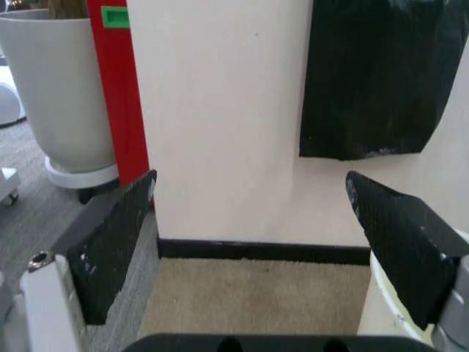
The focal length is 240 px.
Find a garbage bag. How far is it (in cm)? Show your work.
Position in the image: (385, 56)
Endpoints: (305, 79), (453, 79)
Span in the image = 453 - 305 = 148 px
True span ≈ 30.8 cm
Distance = focal length · true span / span in the image = 240 · 30.8 / 148 = 49.9 cm
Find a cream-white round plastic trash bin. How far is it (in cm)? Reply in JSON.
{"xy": [385, 315], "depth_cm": 35.2}
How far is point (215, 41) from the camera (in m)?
0.51
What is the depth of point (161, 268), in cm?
71.9
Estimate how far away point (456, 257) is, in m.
0.07
